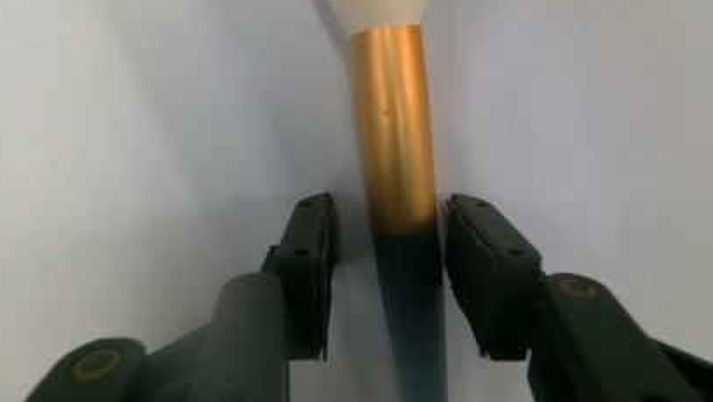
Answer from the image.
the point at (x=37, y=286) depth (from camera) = 4 inches
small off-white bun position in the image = no small off-white bun in this image
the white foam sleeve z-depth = not in the image
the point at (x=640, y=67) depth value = 4 inches
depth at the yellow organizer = yellow organizer not visible
